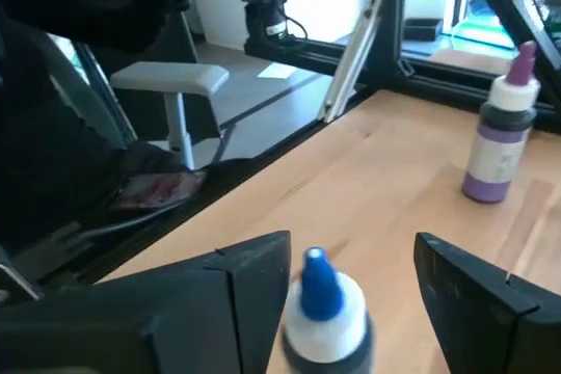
Prompt: What is the longest measurement of the purple bottle near (498, 140)? A rough figure will do.
Response: 12 cm.

Prompt: What's the depth to the purple bottle near (498, 140)? A rough figure will do.
Response: 24 cm from the camera.

